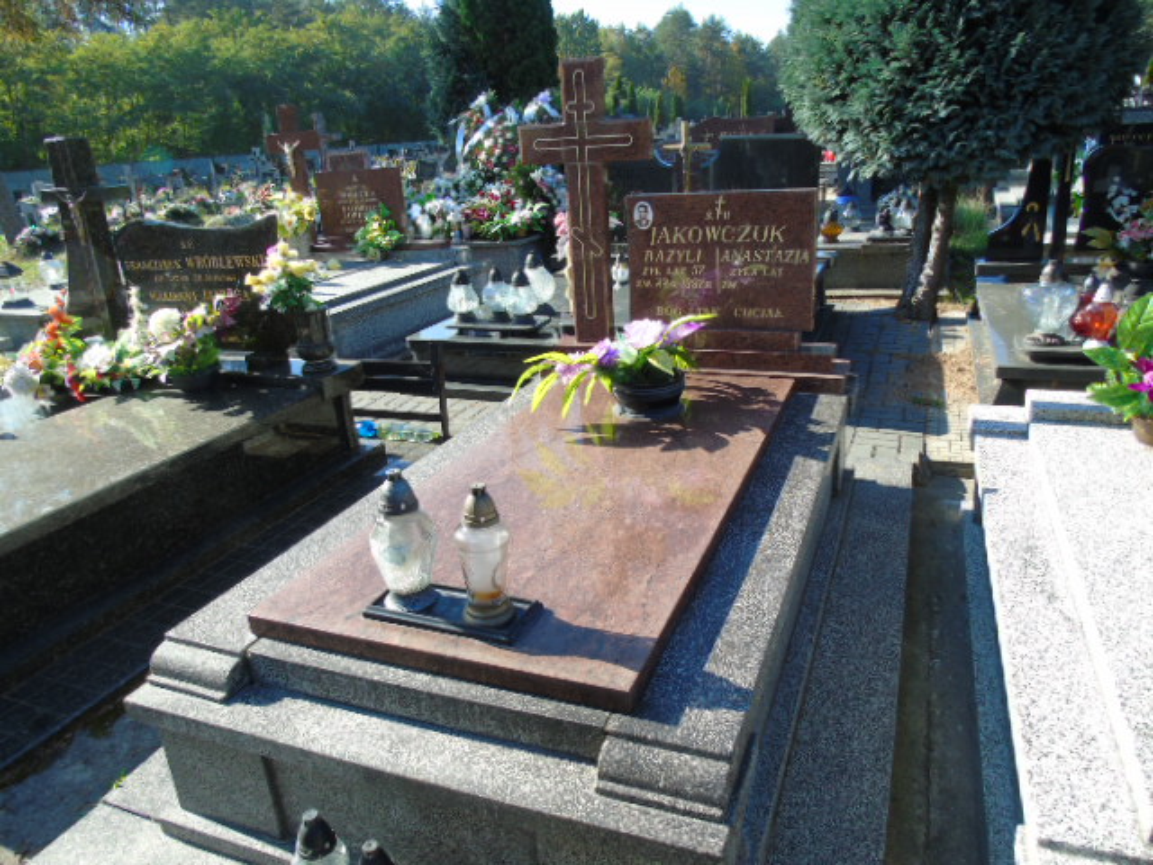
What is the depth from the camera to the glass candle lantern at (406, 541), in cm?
164.3
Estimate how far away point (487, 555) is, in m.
1.61
